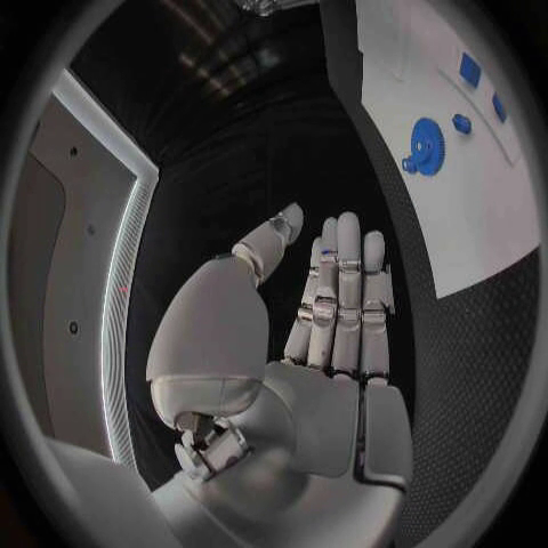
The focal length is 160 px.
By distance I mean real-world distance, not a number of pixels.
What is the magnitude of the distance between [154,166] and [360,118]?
216.9cm

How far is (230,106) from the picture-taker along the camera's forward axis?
3.369ft

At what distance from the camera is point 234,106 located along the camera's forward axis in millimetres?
1030

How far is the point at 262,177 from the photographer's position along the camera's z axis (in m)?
0.822

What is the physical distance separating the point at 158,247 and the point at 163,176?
799 mm

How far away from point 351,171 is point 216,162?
0.929 meters

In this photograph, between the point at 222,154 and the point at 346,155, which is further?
the point at 222,154

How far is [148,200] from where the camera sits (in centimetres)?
131.7

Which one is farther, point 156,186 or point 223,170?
point 156,186

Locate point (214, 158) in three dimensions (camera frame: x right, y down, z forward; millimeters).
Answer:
(-488, -727, 1029)

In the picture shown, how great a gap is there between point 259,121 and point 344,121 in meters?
0.618

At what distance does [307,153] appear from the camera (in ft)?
2.485

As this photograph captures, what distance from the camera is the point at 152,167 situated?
4.456 ft

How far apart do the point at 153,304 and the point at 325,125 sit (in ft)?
5.004

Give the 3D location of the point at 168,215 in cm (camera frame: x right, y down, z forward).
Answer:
(-90.5, -39.7, 108.1)

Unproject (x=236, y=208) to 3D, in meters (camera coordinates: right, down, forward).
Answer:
(-0.224, -0.298, 0.830)

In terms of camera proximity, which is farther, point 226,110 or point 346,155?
point 226,110

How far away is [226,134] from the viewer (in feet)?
3.469

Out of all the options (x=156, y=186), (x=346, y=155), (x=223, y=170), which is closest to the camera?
(x=346, y=155)

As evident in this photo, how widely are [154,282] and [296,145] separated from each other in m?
1.244

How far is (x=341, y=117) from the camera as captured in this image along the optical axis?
2.389 ft

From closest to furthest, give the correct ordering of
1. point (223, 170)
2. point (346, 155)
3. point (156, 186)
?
point (346, 155) < point (223, 170) < point (156, 186)

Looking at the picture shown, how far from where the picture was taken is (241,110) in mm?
1043
